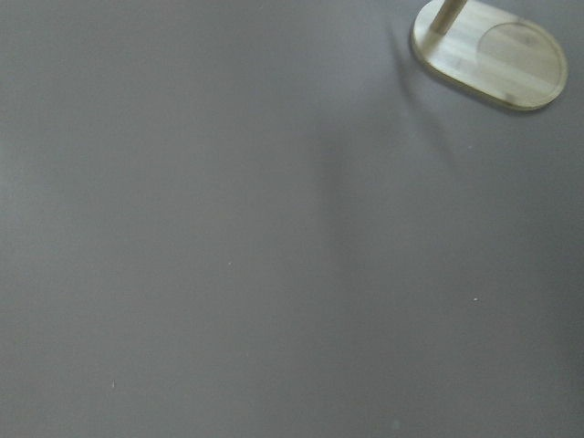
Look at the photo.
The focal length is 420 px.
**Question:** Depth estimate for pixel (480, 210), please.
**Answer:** Approximately 51.6 centimeters.

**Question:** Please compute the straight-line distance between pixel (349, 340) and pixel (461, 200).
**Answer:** I'd say 21.9 centimeters.

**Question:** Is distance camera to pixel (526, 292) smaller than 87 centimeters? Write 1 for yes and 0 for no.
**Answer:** 1

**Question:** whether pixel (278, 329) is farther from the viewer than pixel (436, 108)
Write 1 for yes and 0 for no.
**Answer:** 0

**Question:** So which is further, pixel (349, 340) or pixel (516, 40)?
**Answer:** Pixel (516, 40) is farther.

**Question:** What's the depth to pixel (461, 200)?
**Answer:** I'd estimate 51.7 centimeters.

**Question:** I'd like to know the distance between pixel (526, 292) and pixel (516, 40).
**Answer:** It's about 34.3 centimeters.

